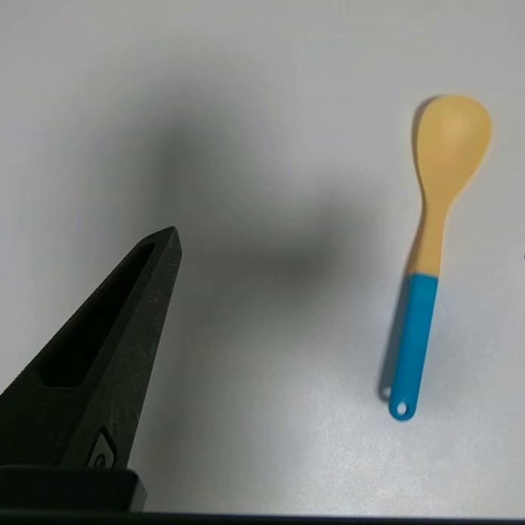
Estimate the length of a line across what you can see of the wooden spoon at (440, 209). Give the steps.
Physical span ≈ 17.6 cm
Edges: (411, 418), (457, 95)
Span in pixels = √((457 - 411)² + (418 - 95)²) = 326 px
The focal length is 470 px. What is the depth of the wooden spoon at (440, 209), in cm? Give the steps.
Depth = focal length × physical span / span in pixels = 470 × 17.6 / 326 = 25.4 cm
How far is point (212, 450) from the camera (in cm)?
25.5
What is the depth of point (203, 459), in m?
0.254
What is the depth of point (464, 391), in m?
0.263
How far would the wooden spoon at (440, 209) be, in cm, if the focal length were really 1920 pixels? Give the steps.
Depth = focal length × physical span / span in pixels = 1920 × 17.6 / 326 = 103.7 cm
